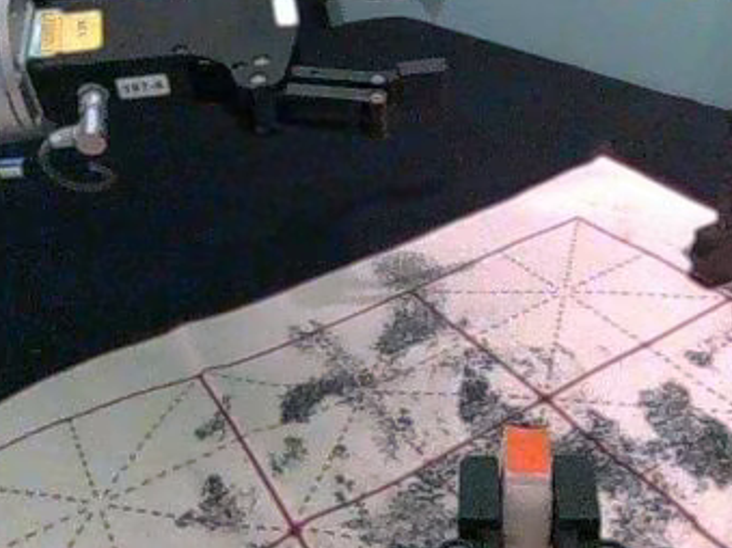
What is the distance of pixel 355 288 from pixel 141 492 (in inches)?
5.33

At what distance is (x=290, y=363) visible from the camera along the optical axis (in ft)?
1.19

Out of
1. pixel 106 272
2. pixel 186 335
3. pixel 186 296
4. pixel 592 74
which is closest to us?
pixel 186 335

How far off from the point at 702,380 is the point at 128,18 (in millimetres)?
254

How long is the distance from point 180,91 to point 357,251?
0.453ft

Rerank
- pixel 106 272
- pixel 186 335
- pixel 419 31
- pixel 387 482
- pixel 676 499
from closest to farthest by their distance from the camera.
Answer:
pixel 676 499 → pixel 387 482 → pixel 186 335 → pixel 106 272 → pixel 419 31

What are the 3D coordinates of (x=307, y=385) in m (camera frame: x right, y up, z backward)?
(-0.022, -0.043, -0.347)

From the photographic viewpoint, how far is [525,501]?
0.15 m

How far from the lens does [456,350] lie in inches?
13.68

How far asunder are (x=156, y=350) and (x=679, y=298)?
226mm

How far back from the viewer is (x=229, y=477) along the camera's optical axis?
0.31 m

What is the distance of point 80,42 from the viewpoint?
320 millimetres

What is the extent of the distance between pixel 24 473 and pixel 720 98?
0.43 m

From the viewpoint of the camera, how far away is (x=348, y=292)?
0.40m

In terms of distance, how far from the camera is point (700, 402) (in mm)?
294

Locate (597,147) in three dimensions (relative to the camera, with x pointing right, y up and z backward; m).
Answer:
(0.138, 0.075, -0.492)

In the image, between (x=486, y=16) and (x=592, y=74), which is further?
(x=486, y=16)

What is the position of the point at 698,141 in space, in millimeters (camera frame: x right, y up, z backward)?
(196, 78, -479)

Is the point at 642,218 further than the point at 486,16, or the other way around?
the point at 486,16

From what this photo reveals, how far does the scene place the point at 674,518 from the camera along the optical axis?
0.25 metres

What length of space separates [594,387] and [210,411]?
147mm

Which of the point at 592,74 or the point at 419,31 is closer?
the point at 592,74

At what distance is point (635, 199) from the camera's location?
0.43m
